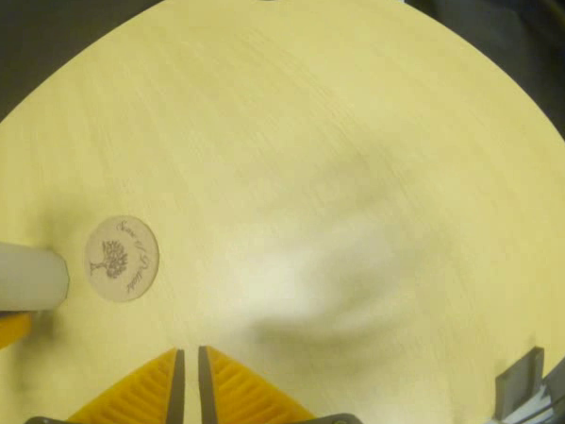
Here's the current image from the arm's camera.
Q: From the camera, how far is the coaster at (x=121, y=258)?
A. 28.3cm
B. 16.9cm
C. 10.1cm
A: A. 28.3cm
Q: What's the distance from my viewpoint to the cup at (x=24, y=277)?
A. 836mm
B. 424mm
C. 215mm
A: C. 215mm
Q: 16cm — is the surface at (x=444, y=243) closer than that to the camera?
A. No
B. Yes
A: A. No
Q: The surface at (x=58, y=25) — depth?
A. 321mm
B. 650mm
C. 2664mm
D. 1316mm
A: A. 321mm
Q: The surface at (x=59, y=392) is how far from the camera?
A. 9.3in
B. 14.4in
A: A. 9.3in
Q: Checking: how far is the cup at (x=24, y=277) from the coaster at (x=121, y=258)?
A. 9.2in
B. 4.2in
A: B. 4.2in
